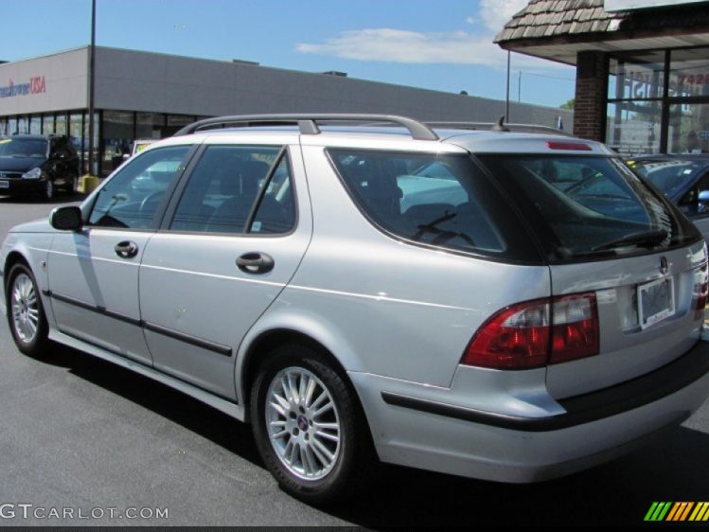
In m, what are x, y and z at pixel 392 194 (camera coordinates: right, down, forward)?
(0.16, -0.31, 3.23)

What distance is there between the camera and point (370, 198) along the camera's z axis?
3.24 metres

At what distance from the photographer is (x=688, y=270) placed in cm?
339

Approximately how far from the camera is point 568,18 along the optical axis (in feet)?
40.0

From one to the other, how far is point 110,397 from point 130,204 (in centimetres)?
123

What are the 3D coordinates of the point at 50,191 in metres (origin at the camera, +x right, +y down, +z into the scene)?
(-8.42, -2.06, 20.72)

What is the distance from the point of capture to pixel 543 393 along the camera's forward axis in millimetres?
2721

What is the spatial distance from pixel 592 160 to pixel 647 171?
5.02m

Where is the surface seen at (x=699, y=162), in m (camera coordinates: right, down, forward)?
(3.73, -1.12, 8.01)

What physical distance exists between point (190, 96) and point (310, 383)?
31099 millimetres

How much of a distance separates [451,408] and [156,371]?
2044mm

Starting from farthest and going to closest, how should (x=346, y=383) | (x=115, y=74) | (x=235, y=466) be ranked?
(x=115, y=74) > (x=235, y=466) > (x=346, y=383)

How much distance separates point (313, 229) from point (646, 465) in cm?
208

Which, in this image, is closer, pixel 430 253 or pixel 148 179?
pixel 430 253

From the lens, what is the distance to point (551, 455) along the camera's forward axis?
8.75 feet

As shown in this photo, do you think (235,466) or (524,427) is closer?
(524,427)

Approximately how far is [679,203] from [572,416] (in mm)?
5555

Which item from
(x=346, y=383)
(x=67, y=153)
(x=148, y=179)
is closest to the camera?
(x=346, y=383)

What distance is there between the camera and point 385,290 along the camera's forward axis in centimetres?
294

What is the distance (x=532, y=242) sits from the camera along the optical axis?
9.11 feet

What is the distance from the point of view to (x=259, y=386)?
11.4 feet

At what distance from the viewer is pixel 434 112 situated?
42965 mm

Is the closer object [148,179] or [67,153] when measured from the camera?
[148,179]
